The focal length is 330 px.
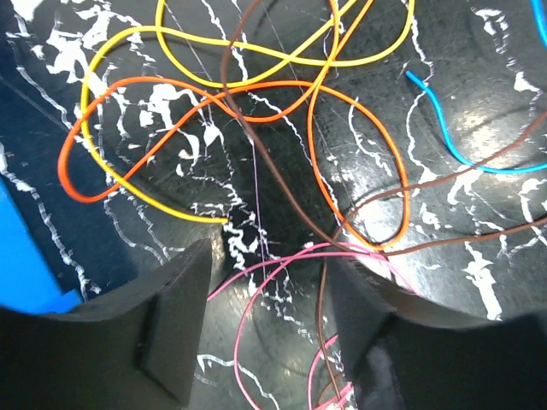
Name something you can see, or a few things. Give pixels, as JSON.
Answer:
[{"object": "blue wire", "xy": [513, 170]}, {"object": "brown wire", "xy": [320, 314]}]

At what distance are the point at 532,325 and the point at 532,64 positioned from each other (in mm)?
162

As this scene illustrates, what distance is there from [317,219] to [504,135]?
9.6cm

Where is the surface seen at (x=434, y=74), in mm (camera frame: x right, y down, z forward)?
(74, -62, 153)

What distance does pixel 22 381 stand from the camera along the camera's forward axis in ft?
0.139

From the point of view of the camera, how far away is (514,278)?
6.41 inches

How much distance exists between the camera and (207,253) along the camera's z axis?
0.139 meters

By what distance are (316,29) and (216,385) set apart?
19.1cm

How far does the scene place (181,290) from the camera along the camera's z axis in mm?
100

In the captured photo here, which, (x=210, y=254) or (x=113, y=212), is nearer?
(x=210, y=254)

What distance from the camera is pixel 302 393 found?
0.180 meters

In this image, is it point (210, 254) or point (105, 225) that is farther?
point (105, 225)

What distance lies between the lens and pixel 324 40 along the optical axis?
0.505ft

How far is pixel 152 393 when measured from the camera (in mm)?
78

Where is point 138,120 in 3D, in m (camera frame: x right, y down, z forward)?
(-0.068, -0.044, 0.166)

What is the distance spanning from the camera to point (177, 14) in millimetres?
158

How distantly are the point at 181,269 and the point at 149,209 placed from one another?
0.251 feet
